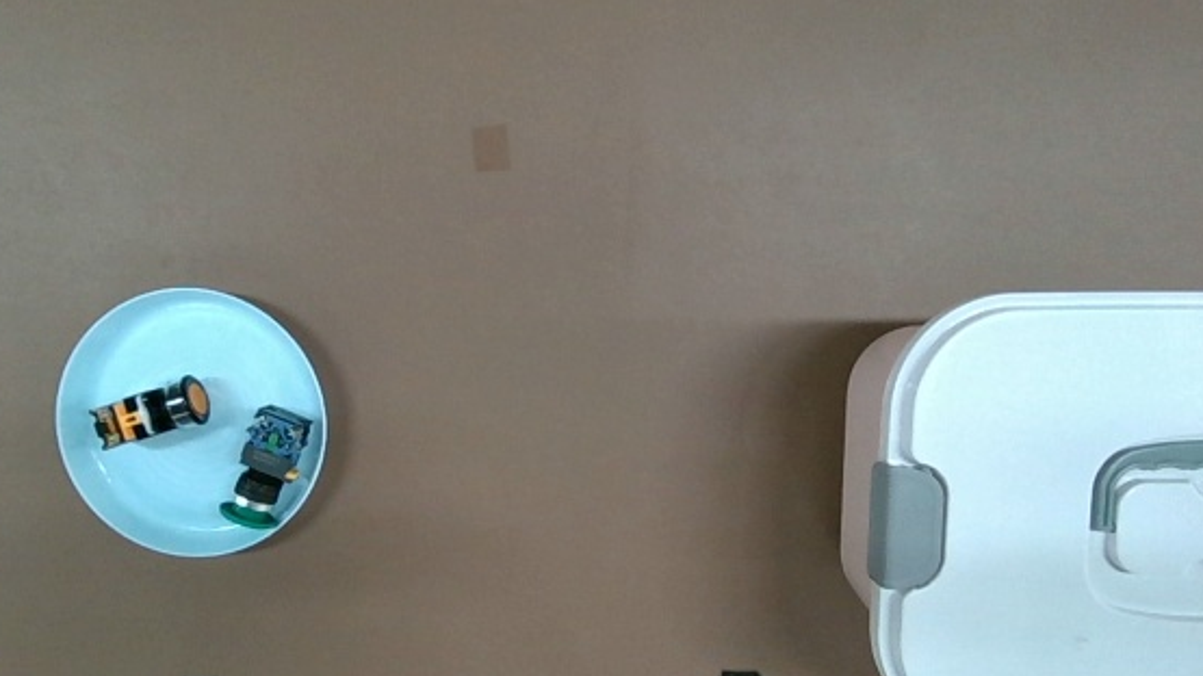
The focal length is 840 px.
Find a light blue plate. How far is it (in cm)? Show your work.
Pixel: (159, 488)
Opposite edges: (57, 422), (326, 422)
Span in pixels = 326 - 57 = 269 px
True span ≈ 18.5 cm
Distance from the camera = focal length * true span / span in pixels = 840 * 18.5 / 269 = 57.8 cm
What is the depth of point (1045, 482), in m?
0.422
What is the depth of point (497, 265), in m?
0.572
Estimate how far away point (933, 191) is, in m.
0.562
